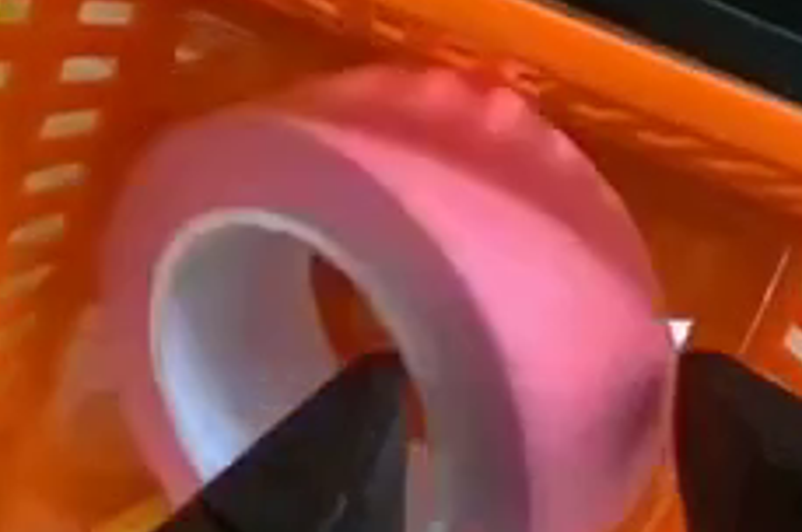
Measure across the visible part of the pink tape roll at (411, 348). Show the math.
Real size ≈ 6.2 cm
Opposite edges: (149, 154), (631, 503)
Size in pixels = √((631 - 149)² + (503 - 154)²) = 595 px
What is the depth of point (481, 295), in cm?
10.3
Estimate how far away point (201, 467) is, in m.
0.127
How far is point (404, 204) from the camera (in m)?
0.104
